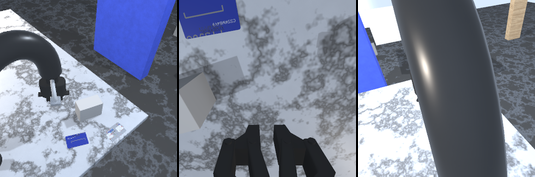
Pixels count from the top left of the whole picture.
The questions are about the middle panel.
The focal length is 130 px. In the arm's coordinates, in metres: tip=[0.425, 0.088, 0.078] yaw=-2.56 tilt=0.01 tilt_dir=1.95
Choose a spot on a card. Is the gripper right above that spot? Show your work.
Card: pixel (206, 17)
Spot straight below the gripper: (259, 78)
Error right in the image ≈ -0.077 m
Error up in the image ≈ 0.094 m
Image right, in the arm's axes = (cos(yaw), sin(yaw)) = (cos(-2.56), sin(-2.56)) = (-0.836, -0.549)
Image up, in the arm's axes = (-sin(yaw), cos(yaw)) = (0.549, -0.836)
Move = error right × image right + error up × image up = -0.077 × (-0.836, -0.549) + 0.094 × (0.549, -0.836) = (0.116, -0.036) m
New position = tip + move = (0.425, 0.088) + (0.116, -0.036) = (0.541, 0.052) m
Length of the move = √(0.116² + (-0.036)²) = 0.121 m
Lined up (within 0.02 m)? 0.121 ≥ 0.02, so no
